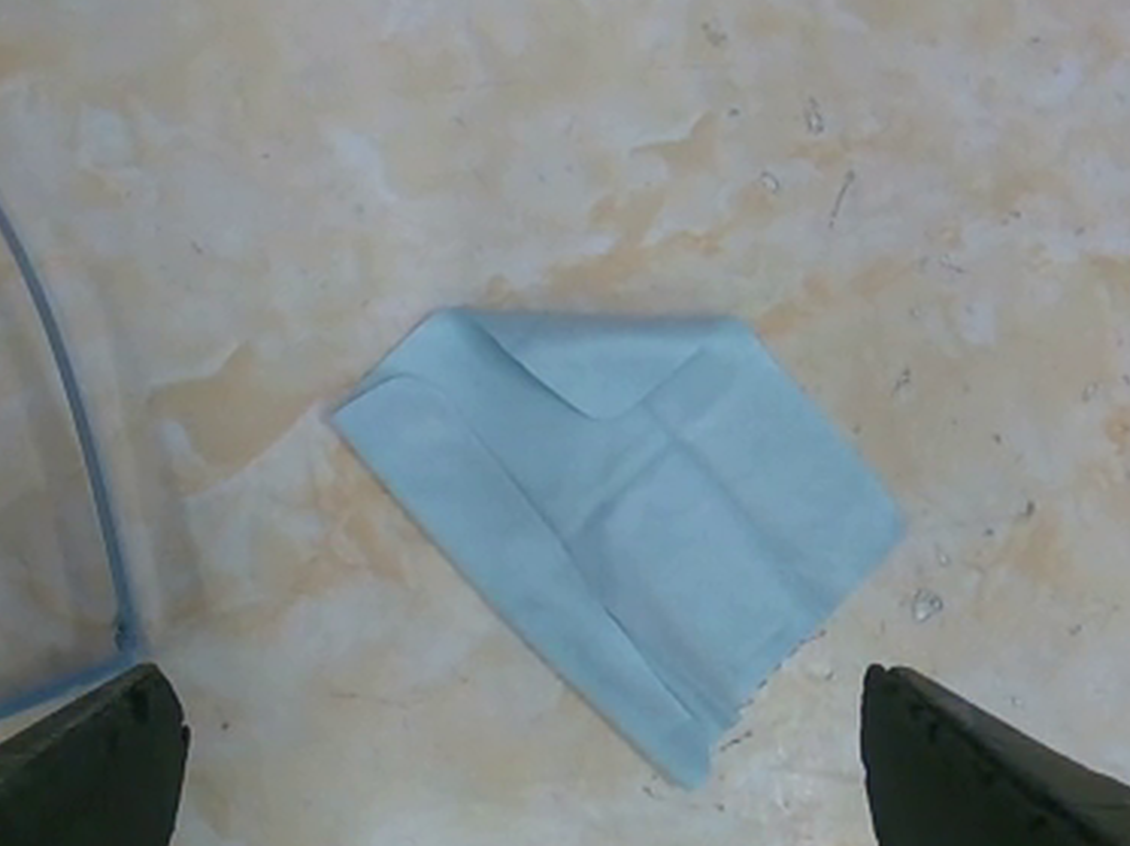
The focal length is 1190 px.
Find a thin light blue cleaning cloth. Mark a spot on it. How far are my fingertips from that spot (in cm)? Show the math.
Where the fingertips would meet: pixel (523, 700), depth ≈ 14.9 cm
Thin light blue cleaning cloth: pixel (631, 483), depth ≈ 32.6 cm
Forward = object depth - fingertip depth = 32.6 - 14.9 = 17.7 cm
Right of the fingertips ≈ 3.1 cm
Down from the fingertips ≈ -3.7 cm
Total distance = √(forward² + right² + down²) = √(17.7² + 3.1² + (-3.7)²) = 18.3 cm
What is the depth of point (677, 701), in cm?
32.0
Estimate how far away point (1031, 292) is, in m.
0.353
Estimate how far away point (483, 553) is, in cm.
31.5
